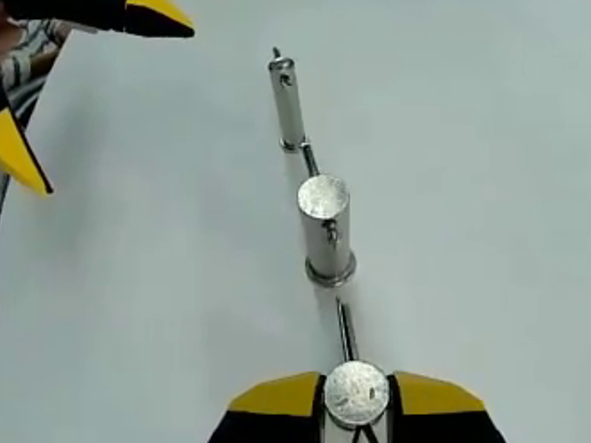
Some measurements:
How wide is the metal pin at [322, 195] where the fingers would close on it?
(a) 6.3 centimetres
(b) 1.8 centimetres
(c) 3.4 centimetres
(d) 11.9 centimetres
b
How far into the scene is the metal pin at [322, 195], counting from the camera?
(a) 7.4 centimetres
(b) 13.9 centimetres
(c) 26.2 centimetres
b
